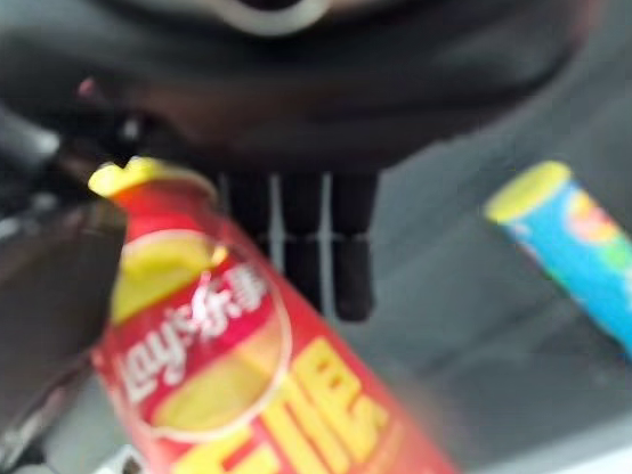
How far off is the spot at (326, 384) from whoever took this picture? 8.7 centimeters
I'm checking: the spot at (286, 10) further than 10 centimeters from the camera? No
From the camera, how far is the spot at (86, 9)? 4.3 centimeters
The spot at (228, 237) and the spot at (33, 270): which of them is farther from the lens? The spot at (228, 237)
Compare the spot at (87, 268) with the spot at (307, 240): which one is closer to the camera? The spot at (87, 268)
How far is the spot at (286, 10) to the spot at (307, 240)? 11.2 centimeters
